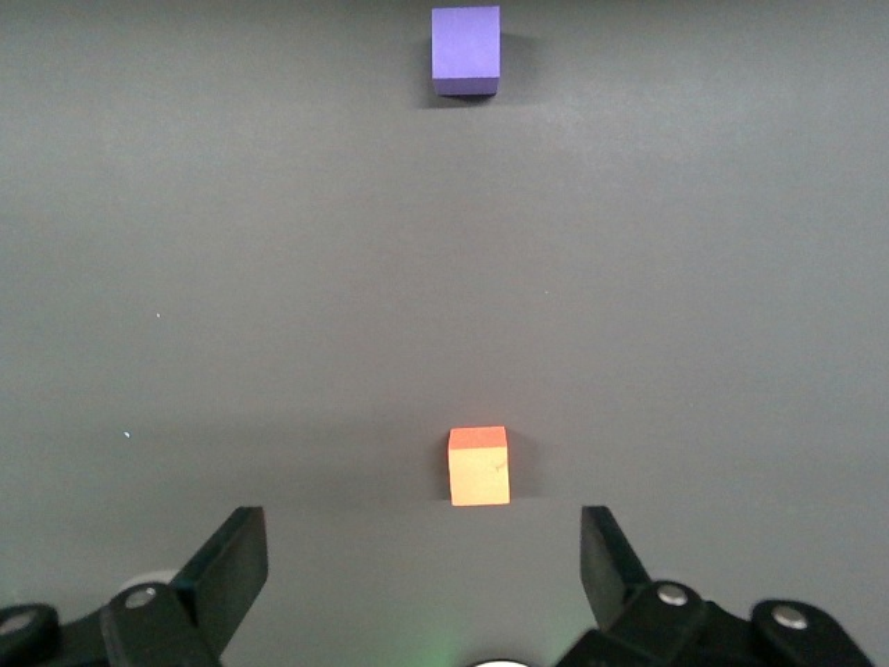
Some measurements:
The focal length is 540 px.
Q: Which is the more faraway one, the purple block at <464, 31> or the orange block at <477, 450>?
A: the orange block
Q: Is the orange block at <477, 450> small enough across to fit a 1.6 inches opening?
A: no
